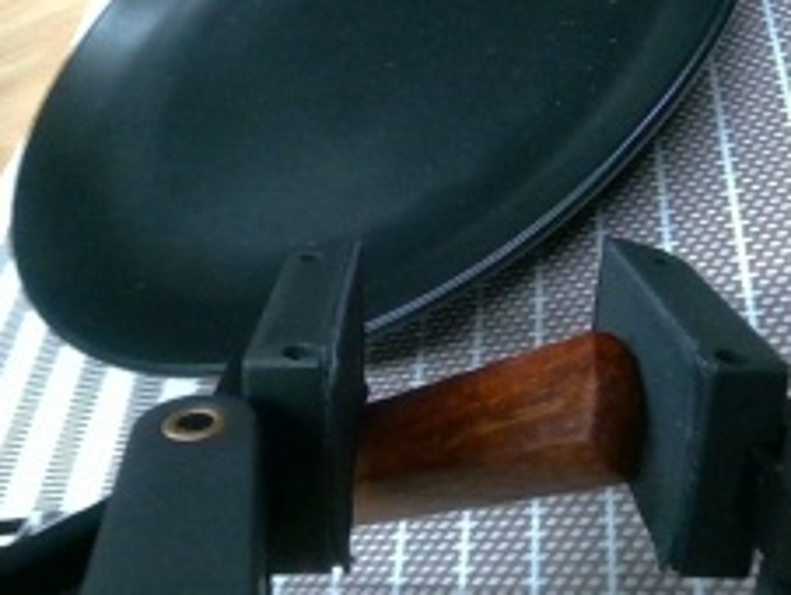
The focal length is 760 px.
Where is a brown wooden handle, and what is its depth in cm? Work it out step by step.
Location: (488, 418)
Endpoints: (484, 370), (505, 502)
Size in pixels = √((505 − 484)² + (502 − 370)²) = 134 px
Real size ≈ 1.5 cm
Depth = focal length × real size / size in pixels = 760 × 1.5 / 134 = 8.5 cm
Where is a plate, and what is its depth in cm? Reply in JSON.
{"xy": [365, 75], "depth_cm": 20.4}
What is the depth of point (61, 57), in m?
0.33
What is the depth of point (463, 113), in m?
0.18
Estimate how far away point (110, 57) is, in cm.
25.4
